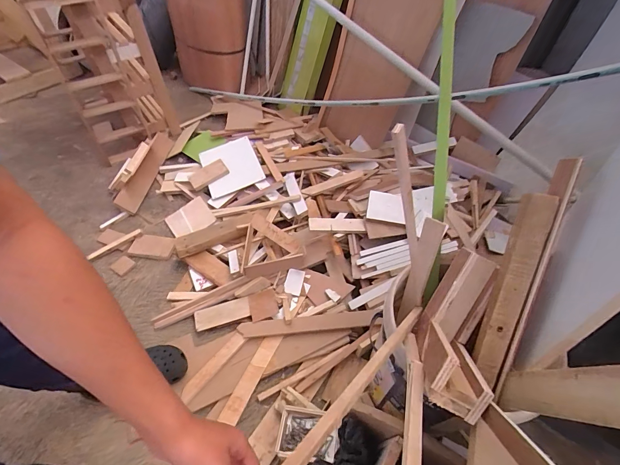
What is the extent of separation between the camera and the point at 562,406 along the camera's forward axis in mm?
366

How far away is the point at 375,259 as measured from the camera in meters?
0.98

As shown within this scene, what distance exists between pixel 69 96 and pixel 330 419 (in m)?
2.17

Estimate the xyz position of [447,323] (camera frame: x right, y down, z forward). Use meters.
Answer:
(0.260, 0.172, 0.599)

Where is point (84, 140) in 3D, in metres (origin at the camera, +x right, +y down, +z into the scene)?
(-1.066, -0.437, 1.498)

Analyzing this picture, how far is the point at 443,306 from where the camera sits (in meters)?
0.55

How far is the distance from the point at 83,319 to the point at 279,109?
1.52m

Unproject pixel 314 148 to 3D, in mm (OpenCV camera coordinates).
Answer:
(22, -399, 1500)

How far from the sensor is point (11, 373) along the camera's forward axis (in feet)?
1.88

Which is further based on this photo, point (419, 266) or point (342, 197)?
point (342, 197)

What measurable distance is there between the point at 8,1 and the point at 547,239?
8.395 feet

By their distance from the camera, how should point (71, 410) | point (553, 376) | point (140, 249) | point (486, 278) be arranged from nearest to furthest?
point (553, 376)
point (486, 278)
point (71, 410)
point (140, 249)

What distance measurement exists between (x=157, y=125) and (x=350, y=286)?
1.23 metres

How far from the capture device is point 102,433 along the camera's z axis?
2.563 feet

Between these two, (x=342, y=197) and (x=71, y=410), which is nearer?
(x=71, y=410)

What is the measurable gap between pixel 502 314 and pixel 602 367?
7.51 inches

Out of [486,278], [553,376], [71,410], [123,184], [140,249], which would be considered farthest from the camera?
[123,184]

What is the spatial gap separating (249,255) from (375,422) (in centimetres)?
61.5

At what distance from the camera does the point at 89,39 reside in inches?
45.74

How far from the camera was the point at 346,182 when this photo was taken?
47.96 inches

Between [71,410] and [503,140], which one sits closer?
[71,410]

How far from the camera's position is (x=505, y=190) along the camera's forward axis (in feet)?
4.10

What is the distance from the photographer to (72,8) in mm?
1110
